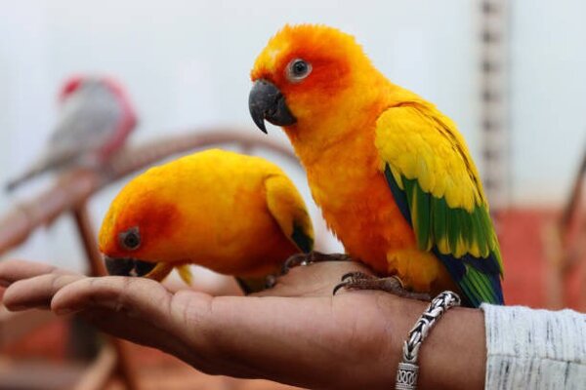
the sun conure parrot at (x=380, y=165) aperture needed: 8.1 centimetres
